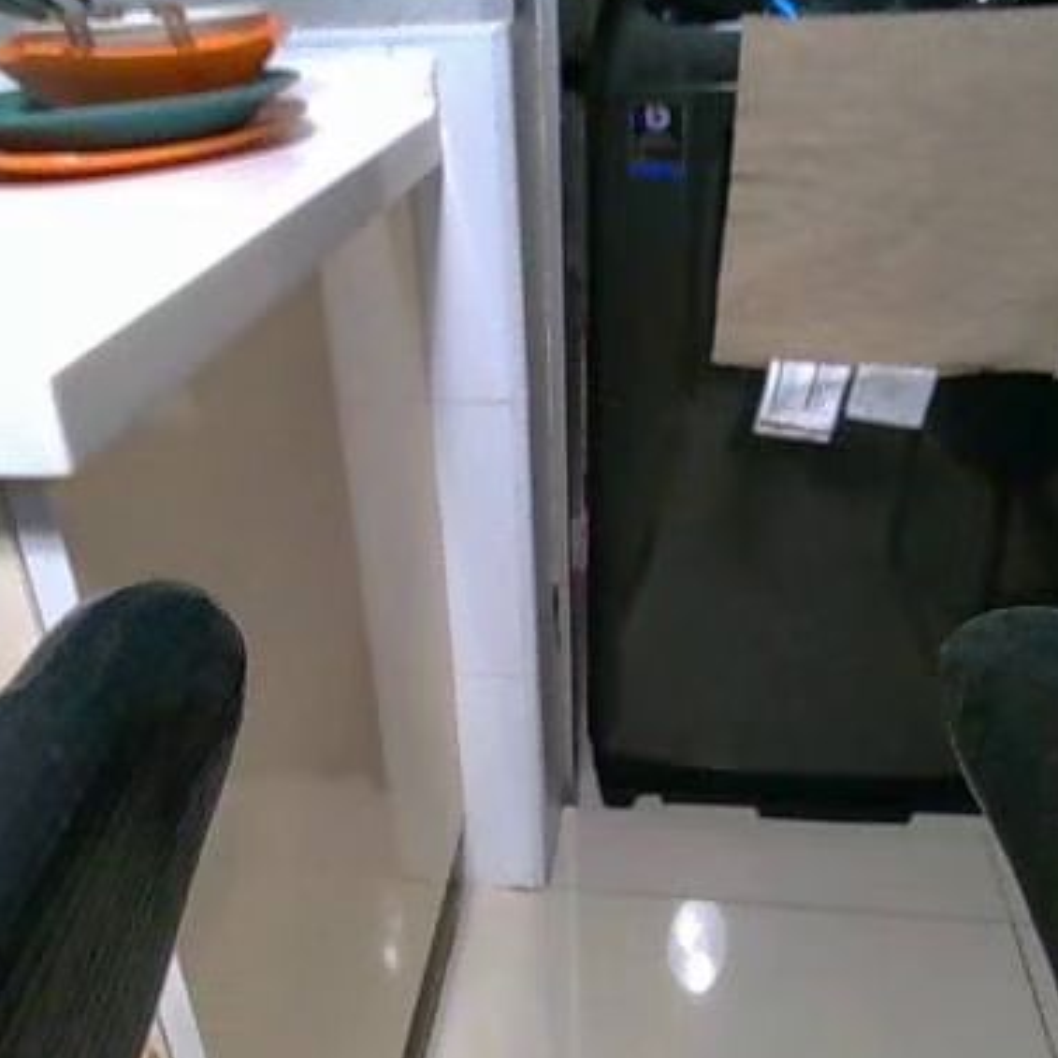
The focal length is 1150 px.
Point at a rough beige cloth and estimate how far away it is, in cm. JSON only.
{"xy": [924, 155], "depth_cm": 89.5}
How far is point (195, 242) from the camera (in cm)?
49.8
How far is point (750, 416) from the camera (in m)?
1.05
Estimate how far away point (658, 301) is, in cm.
100.9
